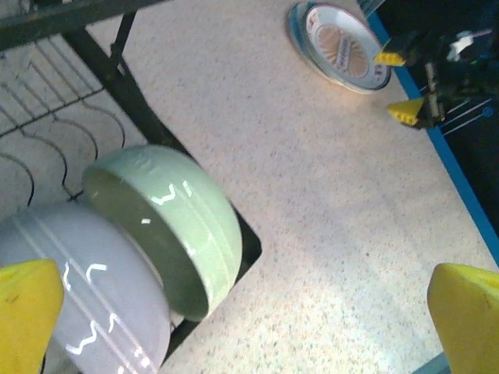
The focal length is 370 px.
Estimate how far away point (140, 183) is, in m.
0.25
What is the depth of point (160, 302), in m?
0.24
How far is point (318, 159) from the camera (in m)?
0.56
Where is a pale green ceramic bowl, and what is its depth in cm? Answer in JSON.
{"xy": [148, 189], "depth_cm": 24.5}
